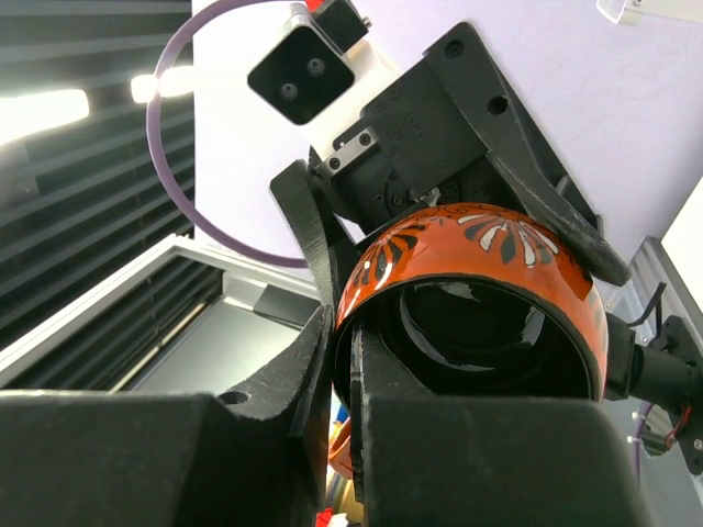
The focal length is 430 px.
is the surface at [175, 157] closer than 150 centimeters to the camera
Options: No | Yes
No
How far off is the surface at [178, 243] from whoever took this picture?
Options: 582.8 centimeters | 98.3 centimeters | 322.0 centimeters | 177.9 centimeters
98.3 centimeters
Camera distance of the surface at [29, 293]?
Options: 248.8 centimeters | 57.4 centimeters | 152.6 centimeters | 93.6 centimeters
248.8 centimeters
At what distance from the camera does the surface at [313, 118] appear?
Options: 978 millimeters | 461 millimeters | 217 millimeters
217 millimeters
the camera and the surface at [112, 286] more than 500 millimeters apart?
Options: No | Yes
Yes
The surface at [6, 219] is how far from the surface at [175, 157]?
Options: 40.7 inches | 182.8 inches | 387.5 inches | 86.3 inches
40.7 inches
